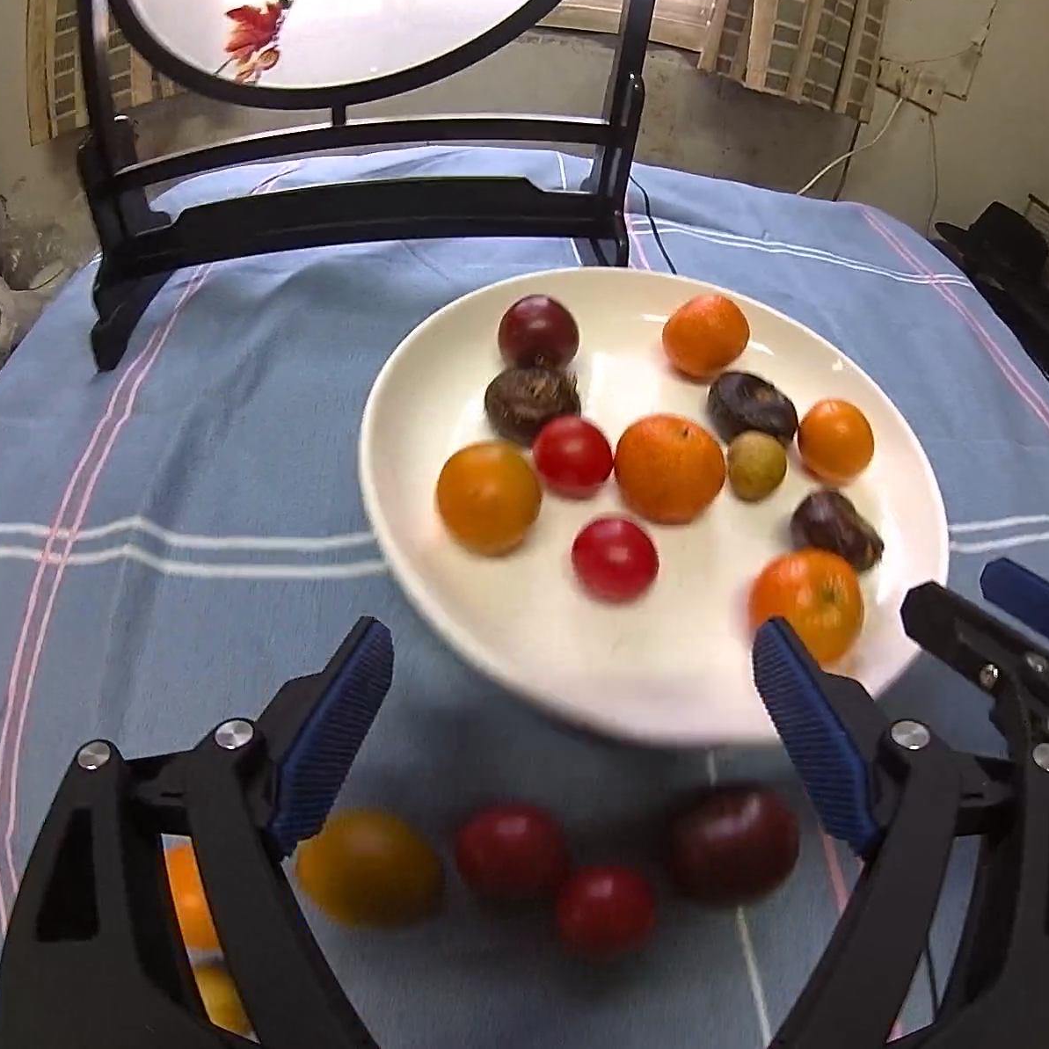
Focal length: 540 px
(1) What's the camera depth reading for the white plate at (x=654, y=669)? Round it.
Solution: 0.18 meters
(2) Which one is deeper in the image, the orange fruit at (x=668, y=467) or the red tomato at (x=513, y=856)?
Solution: the orange fruit
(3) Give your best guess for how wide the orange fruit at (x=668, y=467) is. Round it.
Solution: 0.04 meters
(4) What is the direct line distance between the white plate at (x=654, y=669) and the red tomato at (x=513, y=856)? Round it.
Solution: 0.08 meters
